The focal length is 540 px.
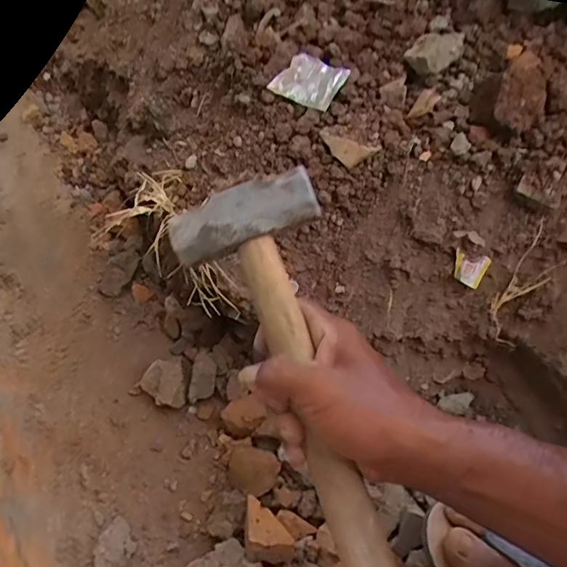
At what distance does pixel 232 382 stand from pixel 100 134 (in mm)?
553

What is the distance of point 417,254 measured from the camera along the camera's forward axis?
55.6cm

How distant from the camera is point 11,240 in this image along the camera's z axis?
0.900 m

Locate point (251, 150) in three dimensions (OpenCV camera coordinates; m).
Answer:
(-0.037, -0.151, 0.615)

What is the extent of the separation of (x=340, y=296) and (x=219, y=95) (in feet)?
1.038

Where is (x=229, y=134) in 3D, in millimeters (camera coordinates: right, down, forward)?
(-65, -180, 651)

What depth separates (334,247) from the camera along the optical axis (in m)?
0.575

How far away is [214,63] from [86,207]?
0.355 m

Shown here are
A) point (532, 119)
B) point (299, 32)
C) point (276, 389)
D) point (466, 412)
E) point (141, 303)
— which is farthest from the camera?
point (141, 303)

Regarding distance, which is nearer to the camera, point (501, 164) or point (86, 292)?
point (501, 164)

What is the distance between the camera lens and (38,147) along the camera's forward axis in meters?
1.034

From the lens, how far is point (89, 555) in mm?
611

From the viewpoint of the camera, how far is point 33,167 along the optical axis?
1.005 metres

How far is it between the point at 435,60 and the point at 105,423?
593 mm

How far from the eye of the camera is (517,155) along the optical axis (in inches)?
20.54

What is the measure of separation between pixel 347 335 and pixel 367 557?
13.6cm

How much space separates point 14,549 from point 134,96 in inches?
24.18

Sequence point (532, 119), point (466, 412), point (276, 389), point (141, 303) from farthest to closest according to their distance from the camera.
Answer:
point (141, 303) → point (466, 412) → point (532, 119) → point (276, 389)

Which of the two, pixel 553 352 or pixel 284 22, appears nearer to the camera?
pixel 553 352

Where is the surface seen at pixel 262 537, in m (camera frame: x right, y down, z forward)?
(-0.022, 0.271, 0.578)

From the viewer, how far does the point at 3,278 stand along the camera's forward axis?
0.851m

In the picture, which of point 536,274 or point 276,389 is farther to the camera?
point 536,274

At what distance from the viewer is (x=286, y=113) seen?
2.015 feet
